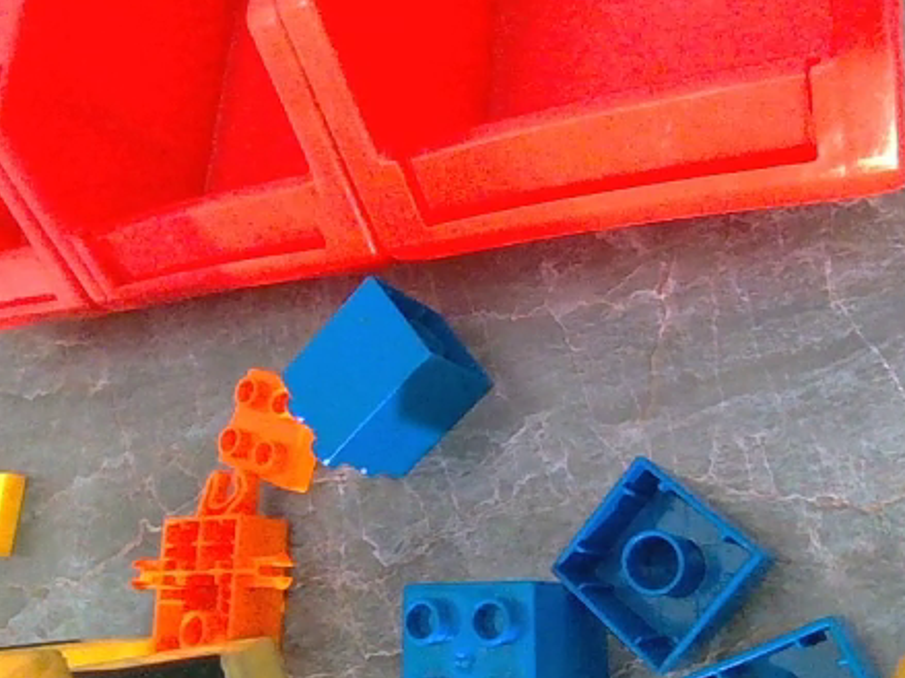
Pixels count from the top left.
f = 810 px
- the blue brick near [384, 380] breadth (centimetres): 5.0
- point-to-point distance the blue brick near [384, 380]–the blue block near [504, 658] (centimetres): 7.4
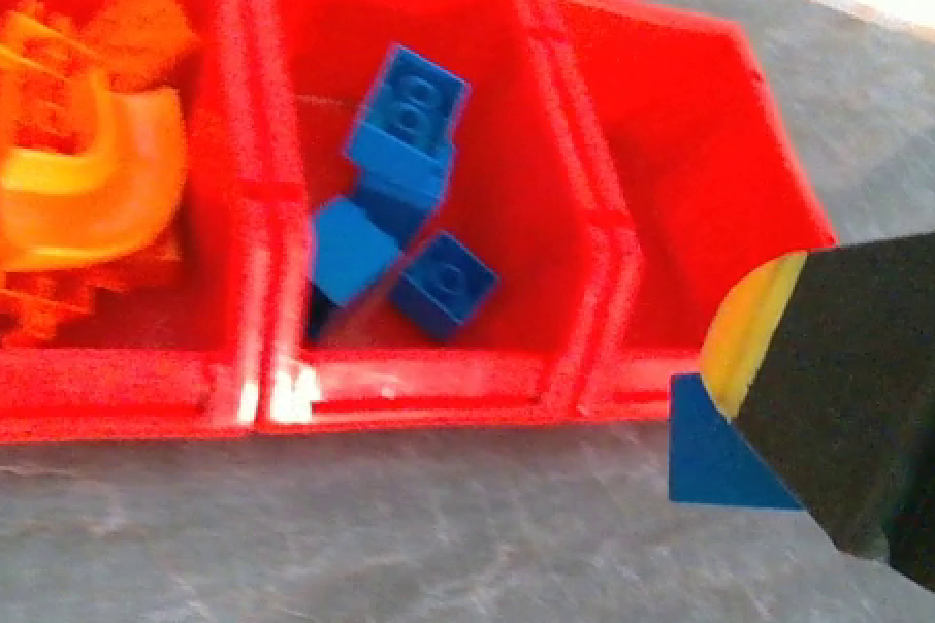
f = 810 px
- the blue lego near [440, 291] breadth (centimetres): 3.2
